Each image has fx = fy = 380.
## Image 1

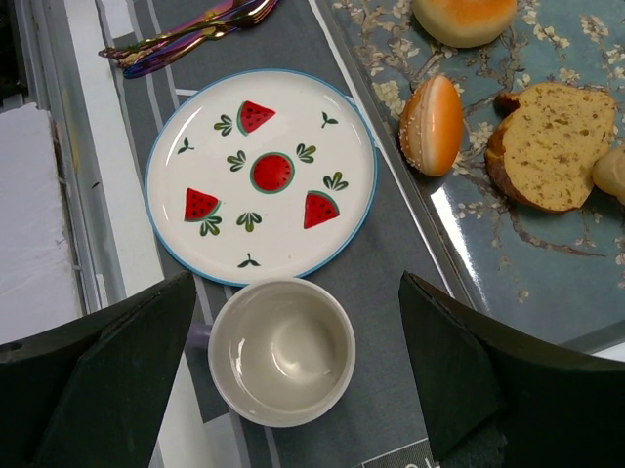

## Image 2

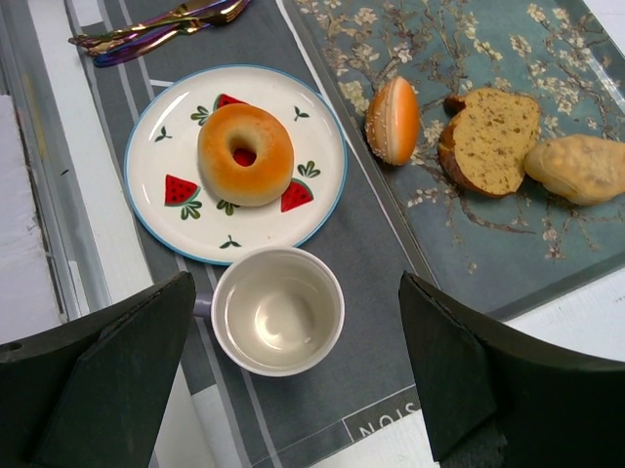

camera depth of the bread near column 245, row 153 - 0.348 metres
